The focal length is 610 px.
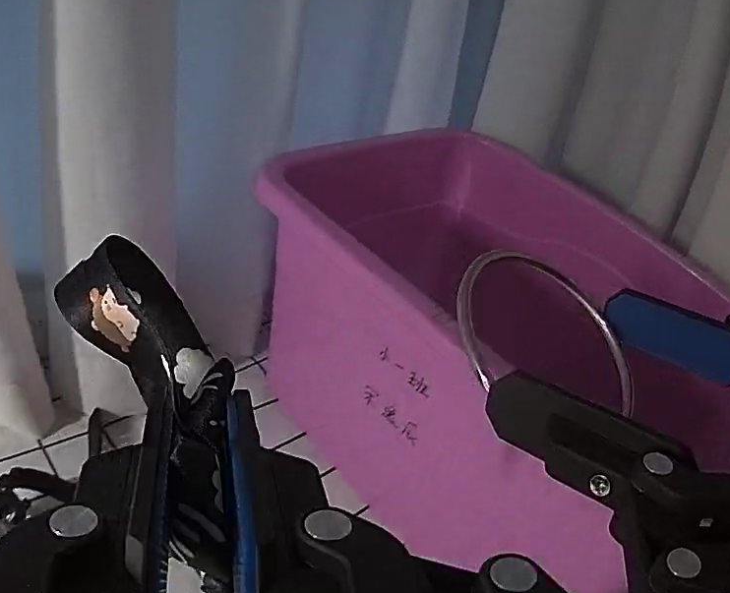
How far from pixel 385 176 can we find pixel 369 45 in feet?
0.365

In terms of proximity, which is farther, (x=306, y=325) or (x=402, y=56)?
(x=402, y=56)

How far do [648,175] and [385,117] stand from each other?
0.253m

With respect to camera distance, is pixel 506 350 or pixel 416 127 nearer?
pixel 416 127

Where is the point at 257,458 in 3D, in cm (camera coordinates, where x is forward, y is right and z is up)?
(9.8, -1.7, -2.7)

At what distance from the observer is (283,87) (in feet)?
1.198

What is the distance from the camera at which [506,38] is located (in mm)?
507

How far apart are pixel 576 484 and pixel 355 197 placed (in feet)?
1.155

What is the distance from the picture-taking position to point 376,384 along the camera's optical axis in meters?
0.354

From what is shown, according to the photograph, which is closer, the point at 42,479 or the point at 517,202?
the point at 42,479

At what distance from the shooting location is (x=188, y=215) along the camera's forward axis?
0.421 meters

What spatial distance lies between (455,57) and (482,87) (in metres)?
0.062

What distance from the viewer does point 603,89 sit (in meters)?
0.571

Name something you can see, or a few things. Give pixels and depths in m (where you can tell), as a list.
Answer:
- purple bin (358, 326): 0.350 m
- black watch (19, 498)
- black patterned strap (124, 311): 0.137 m

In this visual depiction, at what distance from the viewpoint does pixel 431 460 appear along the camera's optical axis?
1.098 ft

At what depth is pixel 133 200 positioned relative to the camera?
31.1cm

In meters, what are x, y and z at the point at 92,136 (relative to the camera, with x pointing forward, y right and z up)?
(0.274, -0.134, 0.081)

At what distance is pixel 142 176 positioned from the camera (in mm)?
309
